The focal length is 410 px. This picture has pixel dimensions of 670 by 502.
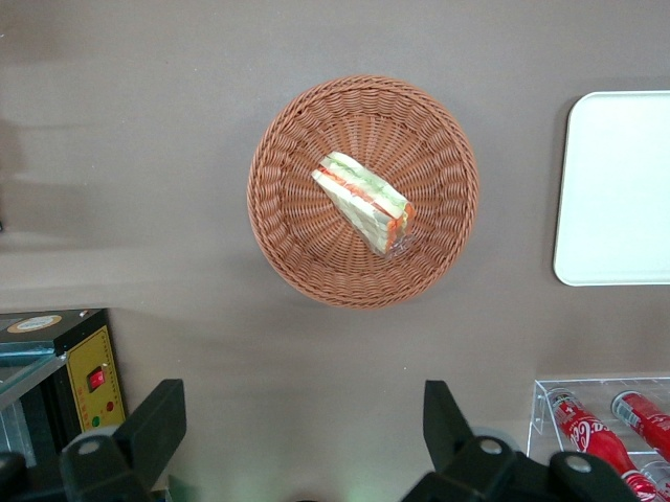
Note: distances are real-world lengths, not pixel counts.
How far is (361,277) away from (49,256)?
0.454 metres

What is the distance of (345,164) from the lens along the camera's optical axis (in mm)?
509

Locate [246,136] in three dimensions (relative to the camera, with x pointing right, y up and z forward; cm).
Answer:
(-12.4, 16.3, 54.9)

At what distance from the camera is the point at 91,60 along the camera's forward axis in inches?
20.77

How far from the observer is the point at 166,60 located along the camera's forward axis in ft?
1.731

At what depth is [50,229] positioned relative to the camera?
578 millimetres

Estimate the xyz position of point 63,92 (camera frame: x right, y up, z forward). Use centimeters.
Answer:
(-36.5, 21.8, 53.6)

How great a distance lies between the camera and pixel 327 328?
61.2cm

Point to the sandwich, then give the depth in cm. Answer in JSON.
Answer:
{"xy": [364, 200], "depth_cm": 46.4}

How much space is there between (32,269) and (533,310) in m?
0.742

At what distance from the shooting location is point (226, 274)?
59.3 centimetres

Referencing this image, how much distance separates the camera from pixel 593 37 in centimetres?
52.1

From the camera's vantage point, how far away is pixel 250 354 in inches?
24.49

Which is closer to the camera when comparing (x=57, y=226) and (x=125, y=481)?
(x=125, y=481)

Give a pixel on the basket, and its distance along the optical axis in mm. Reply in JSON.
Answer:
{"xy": [304, 263], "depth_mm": 562}

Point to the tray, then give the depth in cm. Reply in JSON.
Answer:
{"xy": [618, 187], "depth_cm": 56.2}

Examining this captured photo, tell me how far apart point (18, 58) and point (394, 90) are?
0.488m

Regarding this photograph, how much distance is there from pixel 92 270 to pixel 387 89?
0.486m

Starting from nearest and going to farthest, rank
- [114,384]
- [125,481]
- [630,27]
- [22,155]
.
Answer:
1. [125,481]
2. [630,27]
3. [22,155]
4. [114,384]

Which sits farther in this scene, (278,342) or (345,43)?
(278,342)
